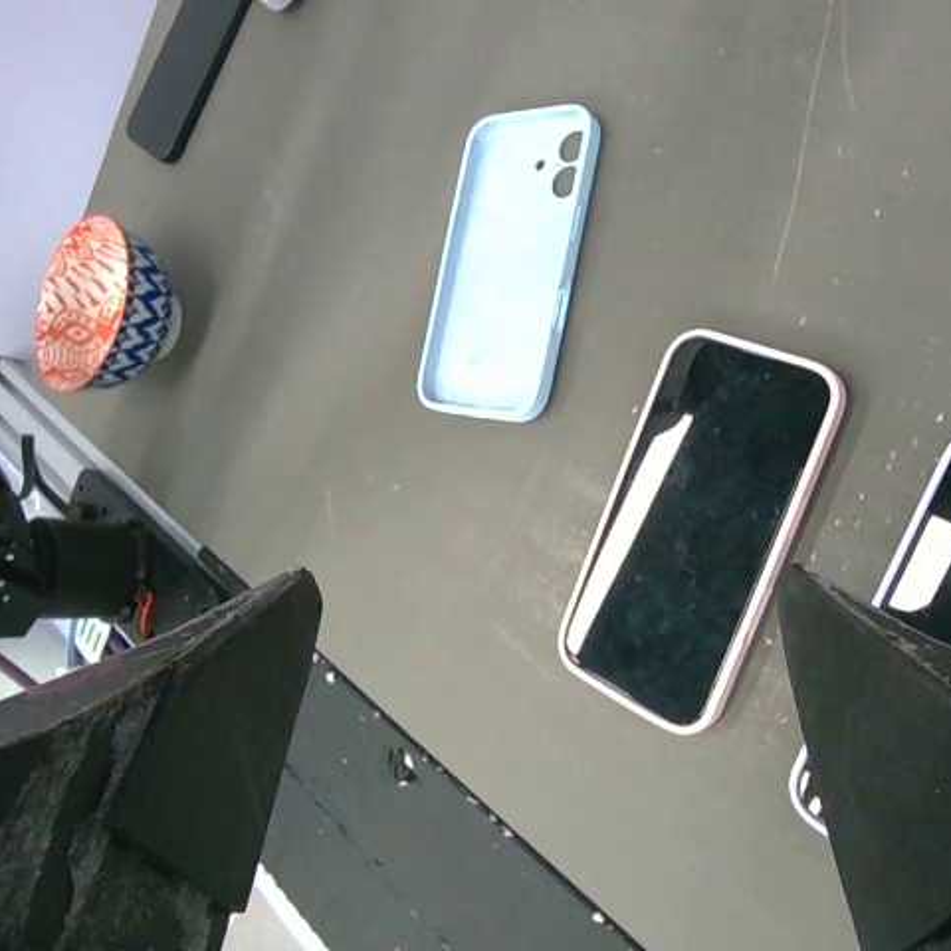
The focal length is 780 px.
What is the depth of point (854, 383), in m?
0.290
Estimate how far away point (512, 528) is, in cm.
36.6
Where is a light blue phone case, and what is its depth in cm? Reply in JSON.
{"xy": [514, 238], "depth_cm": 38.1}
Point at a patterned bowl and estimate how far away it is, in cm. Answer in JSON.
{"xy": [107, 316], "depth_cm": 48.4}
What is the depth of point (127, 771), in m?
0.084
